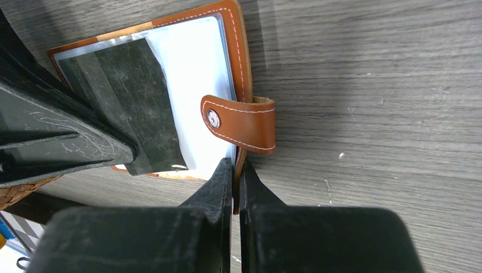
sideways offset the basket at (x=14, y=193) vs gripper
No need to be exact.
Answer: That's 20 cm left.
Along the gripper's pointing direction, how far is the fingertip plane from the basket at (x=14, y=193)? No need to be exact.
Answer: The basket at (x=14, y=193): 2 cm.
